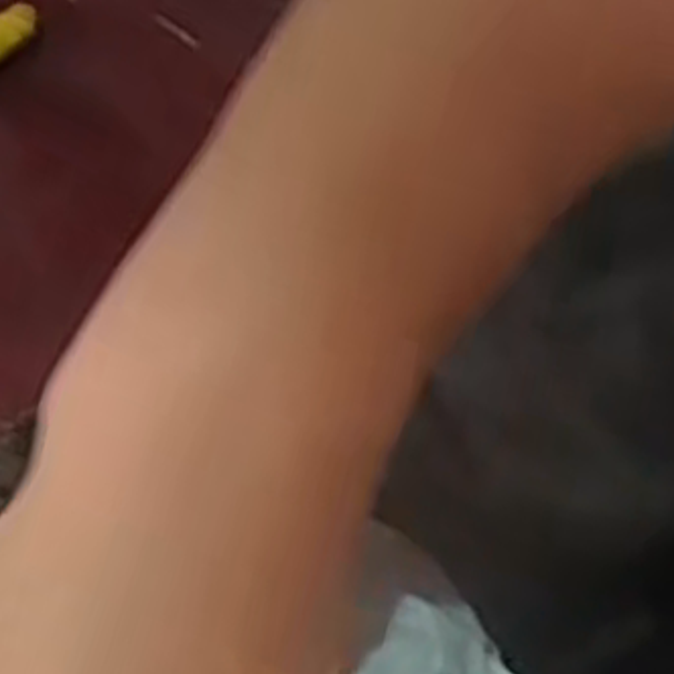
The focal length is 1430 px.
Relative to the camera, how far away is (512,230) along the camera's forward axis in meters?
0.245

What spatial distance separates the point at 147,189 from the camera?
0.574m

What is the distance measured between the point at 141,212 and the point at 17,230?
0.048m

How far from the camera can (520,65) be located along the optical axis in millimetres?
253

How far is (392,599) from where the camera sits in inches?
28.09

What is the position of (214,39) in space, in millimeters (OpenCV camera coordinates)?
(-55, -133, 636)

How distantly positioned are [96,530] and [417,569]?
537 millimetres

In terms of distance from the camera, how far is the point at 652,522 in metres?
1.034

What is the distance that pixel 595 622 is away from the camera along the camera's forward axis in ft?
3.414

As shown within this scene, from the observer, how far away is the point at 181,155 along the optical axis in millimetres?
587

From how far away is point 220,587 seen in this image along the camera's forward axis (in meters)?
0.192

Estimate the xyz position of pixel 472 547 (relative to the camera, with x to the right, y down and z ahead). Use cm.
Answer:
(9.6, 14.9, 102.3)

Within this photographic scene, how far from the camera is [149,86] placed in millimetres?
613

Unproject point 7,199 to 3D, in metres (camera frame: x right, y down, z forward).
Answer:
(-0.131, -0.055, 0.570)
